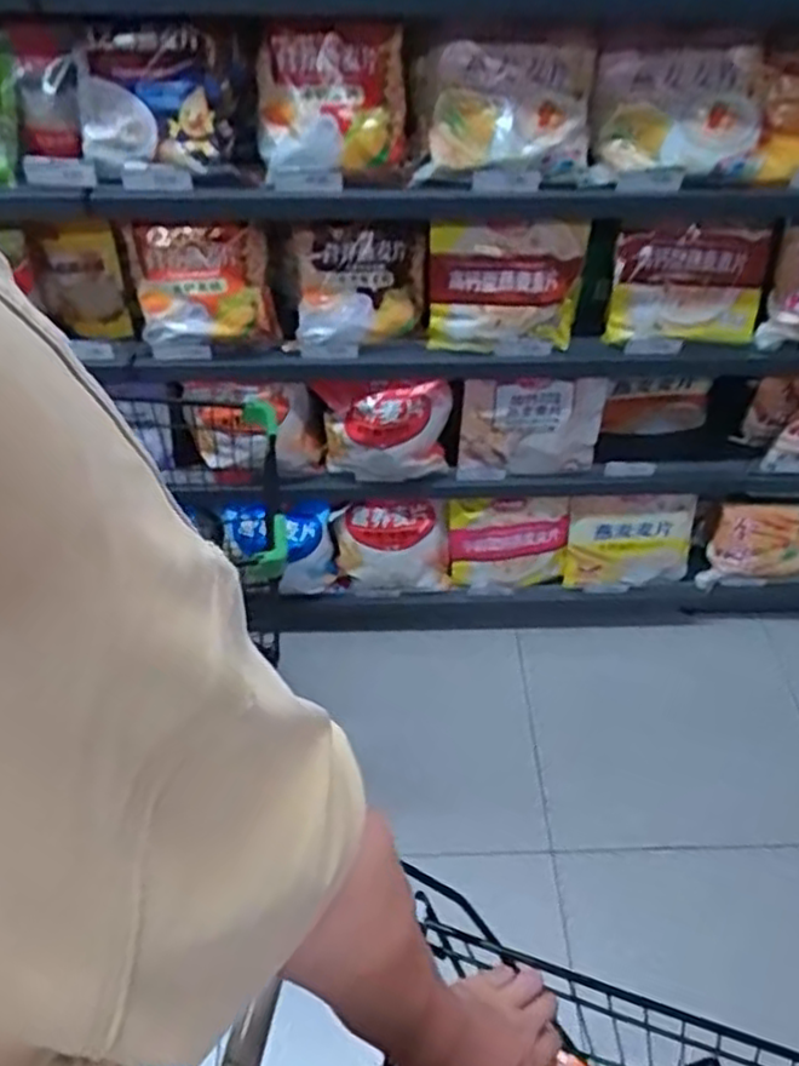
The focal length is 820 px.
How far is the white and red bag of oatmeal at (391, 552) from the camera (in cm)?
187.3
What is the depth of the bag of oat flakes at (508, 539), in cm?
186.3
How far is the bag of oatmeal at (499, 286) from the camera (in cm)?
144.0
